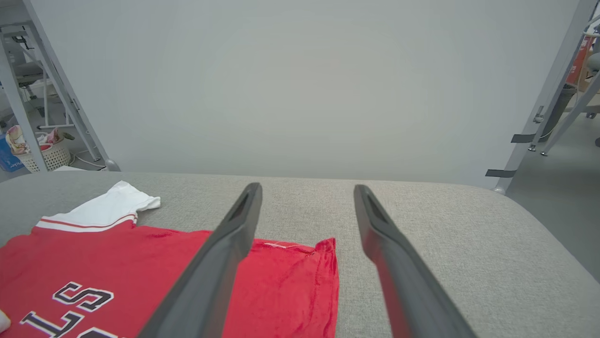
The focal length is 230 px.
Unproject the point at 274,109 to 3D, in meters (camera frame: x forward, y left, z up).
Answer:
(0.570, 0.062, 0.144)

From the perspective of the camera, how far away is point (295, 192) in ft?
1.306

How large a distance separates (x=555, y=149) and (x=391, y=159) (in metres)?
1.360

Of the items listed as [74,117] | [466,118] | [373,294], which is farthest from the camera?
[74,117]

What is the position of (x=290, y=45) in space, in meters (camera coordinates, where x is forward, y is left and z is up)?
(0.487, 0.021, 0.259)

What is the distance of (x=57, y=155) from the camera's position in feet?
4.055

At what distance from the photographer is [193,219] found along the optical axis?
1.101ft

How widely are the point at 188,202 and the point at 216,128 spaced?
0.313 m

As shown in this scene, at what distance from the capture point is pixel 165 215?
0.345 metres

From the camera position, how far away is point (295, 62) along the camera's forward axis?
50.3cm

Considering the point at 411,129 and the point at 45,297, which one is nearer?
the point at 45,297

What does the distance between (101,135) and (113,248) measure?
0.640 metres

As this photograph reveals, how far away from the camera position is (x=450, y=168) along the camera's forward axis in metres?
0.569

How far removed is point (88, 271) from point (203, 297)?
31.2 cm

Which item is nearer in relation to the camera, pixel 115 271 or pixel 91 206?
pixel 115 271

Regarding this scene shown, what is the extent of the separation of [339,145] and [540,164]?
1.253m

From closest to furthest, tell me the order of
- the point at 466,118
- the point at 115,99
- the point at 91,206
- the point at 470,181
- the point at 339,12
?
the point at 91,206, the point at 339,12, the point at 466,118, the point at 470,181, the point at 115,99

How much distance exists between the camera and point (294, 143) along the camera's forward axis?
0.610 m

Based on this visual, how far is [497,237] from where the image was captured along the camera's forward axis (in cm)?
29.9

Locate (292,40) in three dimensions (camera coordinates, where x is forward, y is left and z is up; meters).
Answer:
(0.481, 0.016, 0.268)

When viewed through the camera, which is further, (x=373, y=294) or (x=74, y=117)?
(x=74, y=117)

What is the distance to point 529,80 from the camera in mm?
439

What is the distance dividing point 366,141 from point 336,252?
355 millimetres
